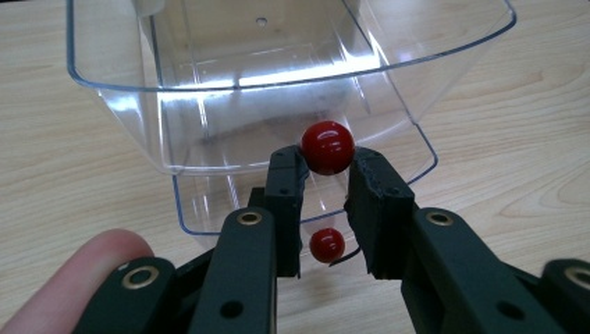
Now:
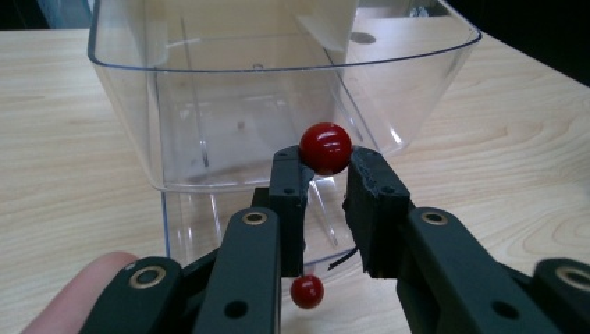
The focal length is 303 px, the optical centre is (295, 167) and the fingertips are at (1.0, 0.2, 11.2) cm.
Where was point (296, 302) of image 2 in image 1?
[315, 256]
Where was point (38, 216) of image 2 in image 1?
[55, 180]
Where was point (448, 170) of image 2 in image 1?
[474, 120]
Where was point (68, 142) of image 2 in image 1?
[79, 109]
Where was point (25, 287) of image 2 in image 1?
[48, 246]
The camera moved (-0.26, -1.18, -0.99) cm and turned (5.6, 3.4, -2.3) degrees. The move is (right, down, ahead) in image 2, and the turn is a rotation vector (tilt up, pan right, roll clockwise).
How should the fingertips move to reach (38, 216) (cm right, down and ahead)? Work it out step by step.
Match in image 1: (55, 180)
Lens distortion: small
With the camera's turn undone = (55, 180) rotated by (-5.6, -3.4, 2.3) degrees = (21, 201)
Disparity in x = 21 − 38 = -17 px
Pixels from centre = 21 − 295 = -274 px
Depth = (focal length × move right − pixels from centre × move ahead) ÷ disparity = (303 × (-0.26) − (-274) × (-0.99)) ÷ (-17) = (-78.78 − 271.26) ÷ (-17) = -350.04 ÷ (-17) = 20.6 cm
Right of the camera ≈ -17.7 cm
Down from the camera ≈ 3.4 cm
From the fingertips = (right, down, depth) − fingertips = (-17.7, 3.4, 20.6) − (1.0, 0.2, 11.2) = (-18.7, 3.2, 9.4) cm
Would closing now pinch that exact spot? no
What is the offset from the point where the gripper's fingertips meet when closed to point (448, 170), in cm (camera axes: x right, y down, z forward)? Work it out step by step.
Match in image 1: (474, 120)
Lens distortion: small, but the parallax is too slight for a reliable depth
Estimated depth ≈ 27.7 cm
Right of the camera = (x − centre x) × depth ÷ focal length = (448 − 295) × 27.7 ÷ 303 = 14.0 cm
Down from the camera = (y − centre y) × depth ÷ focal length = (170 − 167) × 27.7 ÷ 303 = 0.3 cm
From the fingertips = (right, down, depth) − fingertips = (14.0, 0.3, 27.7) − (1.0, 0.2, 11.2) = (13.0, 0.1, 16.5) cm
Would closing now pinch that exact spot? no
